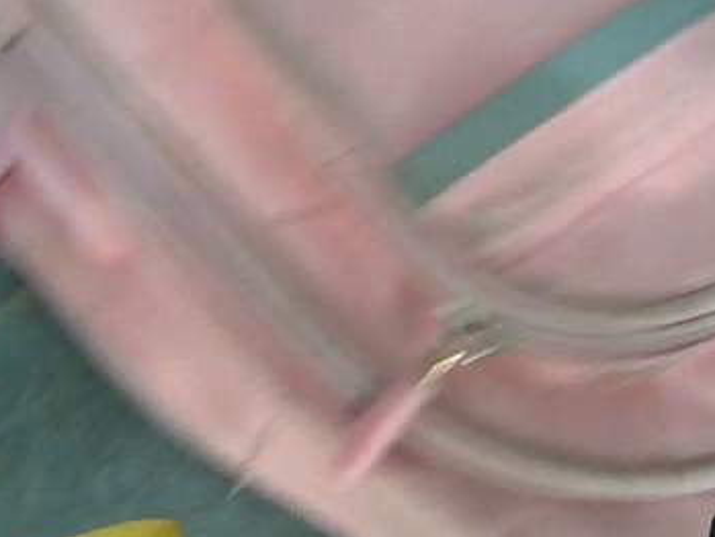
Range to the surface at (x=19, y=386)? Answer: 249 mm
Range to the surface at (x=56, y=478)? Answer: 239 mm
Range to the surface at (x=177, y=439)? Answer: 245 mm
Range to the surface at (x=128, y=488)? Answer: 239 mm
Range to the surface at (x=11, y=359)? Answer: 252 mm
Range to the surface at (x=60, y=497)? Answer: 237 mm
